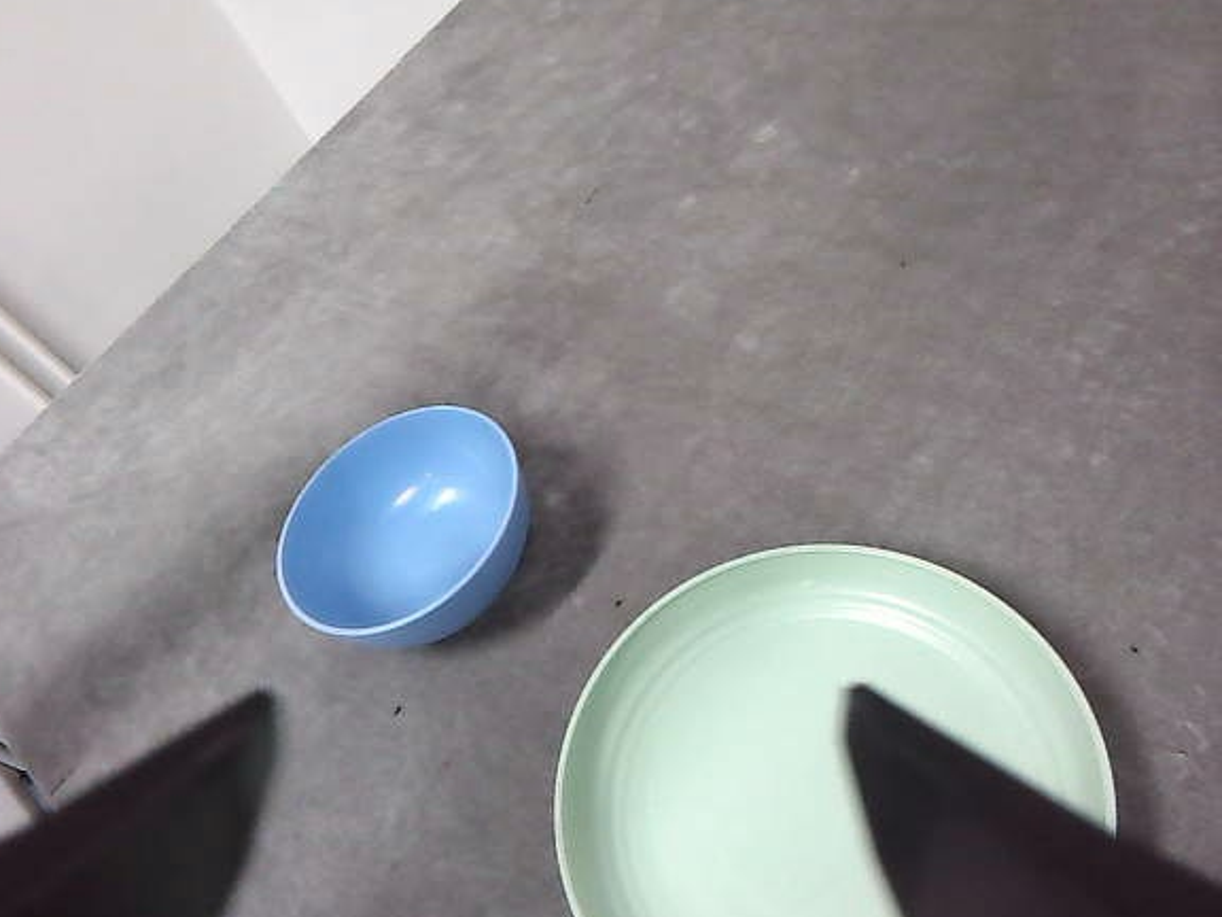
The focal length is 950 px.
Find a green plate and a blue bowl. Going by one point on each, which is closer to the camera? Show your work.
Green plate: at (822, 775), depth ~ 37.5 cm
Blue bowl: at (402, 523), depth ~ 52.8 cm
Depths: 37.5 < 52.8
Answer: green plate
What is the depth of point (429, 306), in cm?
65.7
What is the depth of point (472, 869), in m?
0.411
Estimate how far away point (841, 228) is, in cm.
54.7
